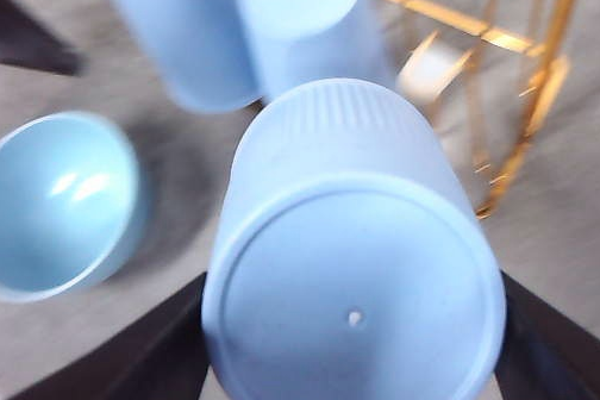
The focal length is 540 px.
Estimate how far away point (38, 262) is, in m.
0.355
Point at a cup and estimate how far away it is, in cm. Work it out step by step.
Location: (355, 295)
Edges: (211, 262), (495, 262)
Apparent span = 495 - 211 = 284 px
True span ≈ 5.0 cm
Distance = focal length * true span / apparent span = 540 * 5.0 / 284 = 9.5 cm
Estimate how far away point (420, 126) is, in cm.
12.9
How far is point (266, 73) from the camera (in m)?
0.270
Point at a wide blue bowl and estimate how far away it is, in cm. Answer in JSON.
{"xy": [56, 202], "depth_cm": 37.8}
